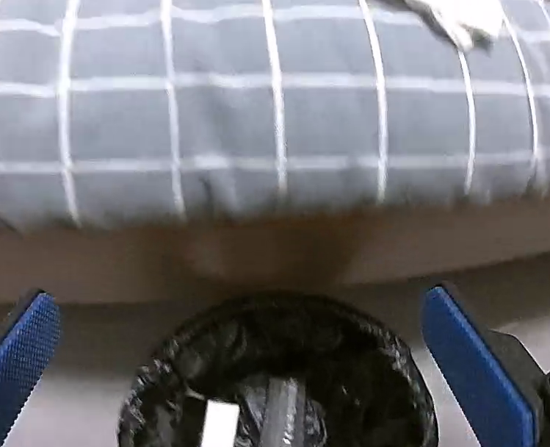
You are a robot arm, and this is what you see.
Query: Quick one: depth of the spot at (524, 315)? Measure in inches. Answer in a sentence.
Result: The spot at (524, 315) is at a depth of 27.8in.
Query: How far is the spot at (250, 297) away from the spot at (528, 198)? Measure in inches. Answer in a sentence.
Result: The 3D distance between the spot at (250, 297) and the spot at (528, 198) comes to 10.0in.
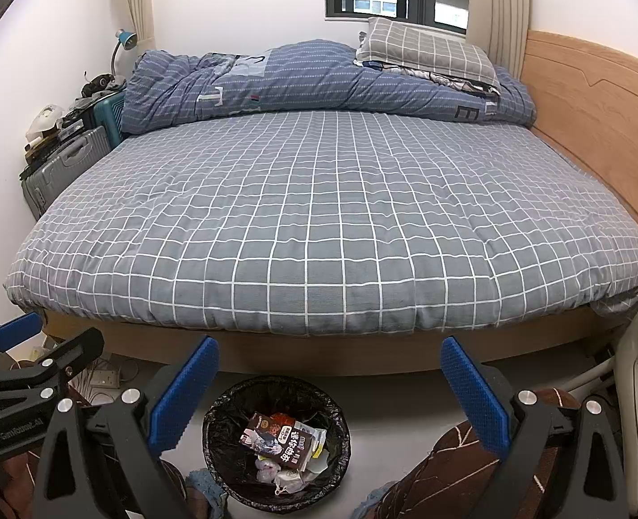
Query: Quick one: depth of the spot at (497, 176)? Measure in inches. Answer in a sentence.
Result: The spot at (497, 176) is at a depth of 22.1in.
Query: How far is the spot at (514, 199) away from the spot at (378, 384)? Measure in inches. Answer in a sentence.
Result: The 3D distance between the spot at (514, 199) and the spot at (378, 384) comes to 24.1in.
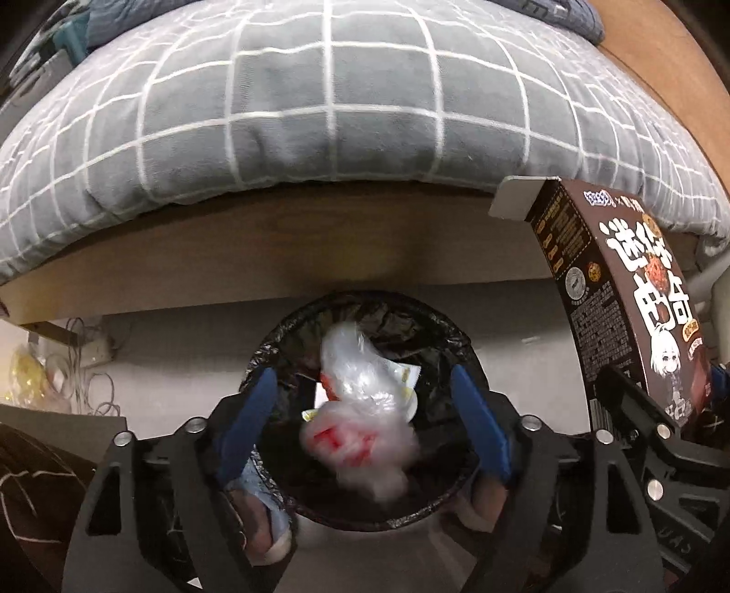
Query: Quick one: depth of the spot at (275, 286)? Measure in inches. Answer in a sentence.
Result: The spot at (275, 286) is at a depth of 11.5in.
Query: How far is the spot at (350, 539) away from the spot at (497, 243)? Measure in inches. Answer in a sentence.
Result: The 3D distance between the spot at (350, 539) and the spot at (497, 243) comes to 22.6in.
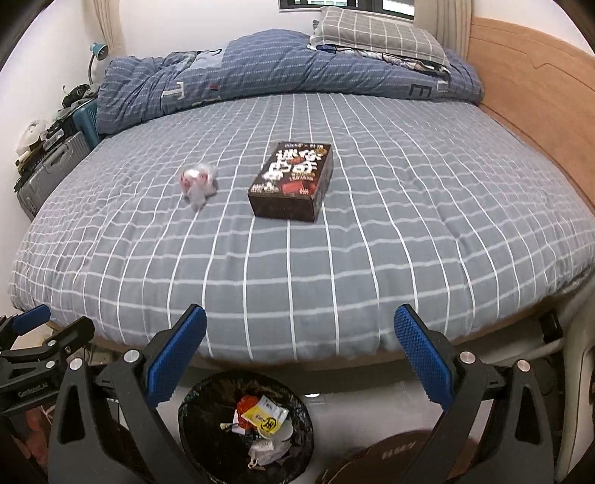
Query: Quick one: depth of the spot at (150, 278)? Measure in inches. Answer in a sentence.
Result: The spot at (150, 278) is at a depth of 10.3in.
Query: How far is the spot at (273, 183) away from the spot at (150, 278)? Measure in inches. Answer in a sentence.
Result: The 3D distance between the spot at (273, 183) and the spot at (150, 278) comes to 8.3in.
